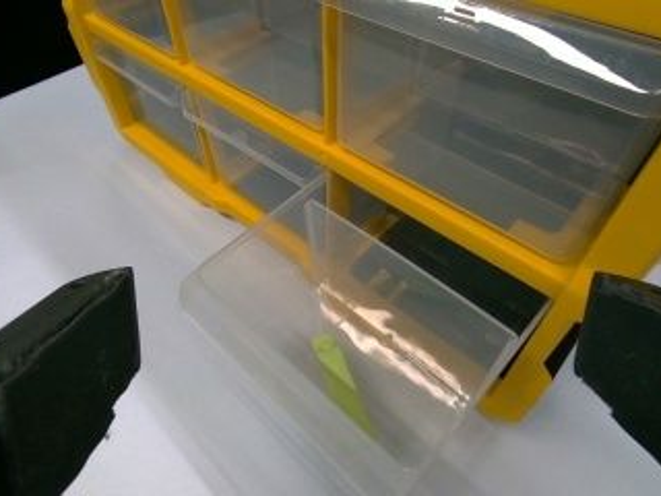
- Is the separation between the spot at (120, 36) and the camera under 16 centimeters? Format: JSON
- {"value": false}
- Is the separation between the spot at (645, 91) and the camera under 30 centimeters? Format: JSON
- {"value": true}
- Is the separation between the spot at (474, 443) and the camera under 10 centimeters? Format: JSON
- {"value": false}
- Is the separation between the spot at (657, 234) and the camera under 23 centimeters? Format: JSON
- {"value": true}
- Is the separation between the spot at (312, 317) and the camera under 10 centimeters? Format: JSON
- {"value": false}
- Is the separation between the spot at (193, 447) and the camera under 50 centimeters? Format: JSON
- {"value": true}
